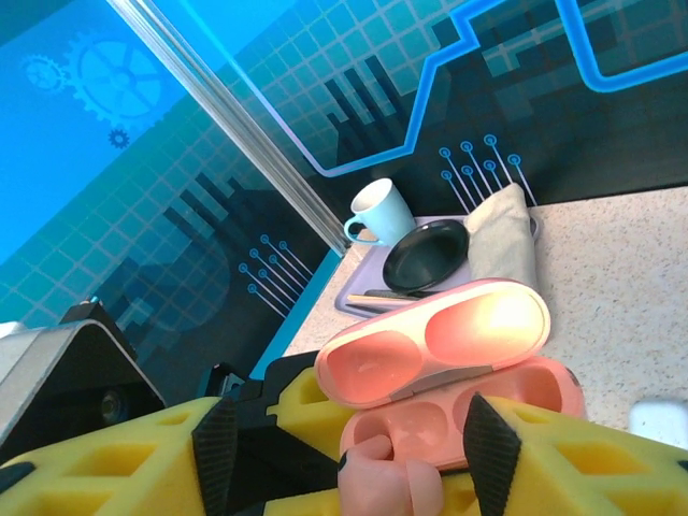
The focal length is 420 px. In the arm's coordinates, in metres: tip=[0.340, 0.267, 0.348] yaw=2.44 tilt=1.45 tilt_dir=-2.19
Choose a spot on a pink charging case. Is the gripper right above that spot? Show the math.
Pink charging case: pixel (478, 328)
Spot straight below the gripper: below the image
Error right in the image ≈ 0.028 m
Error up in the image ≈ 0.032 m
Image right, in the arm's axes = (cos(yaw), sin(yaw)) = (cos(2.44), sin(2.44)) = (-0.764, 0.645)
Image up, in the arm's axes = (-sin(yaw), cos(yaw)) = (-0.645, -0.764)
Move = error right × image right + error up × image up = 0.028 × (-0.764, 0.645) + 0.032 × (-0.645, -0.764) = (-0.042, -0.006) m
Goal = tip + move = (0.340, 0.267) + (-0.042, -0.006) = (0.298, 0.261) m
Length of the move = √((-0.042)² + (-0.006)²) = 0.042 m
Lined up (within 0.02 m)? 0.042 ≥ 0.02, so no
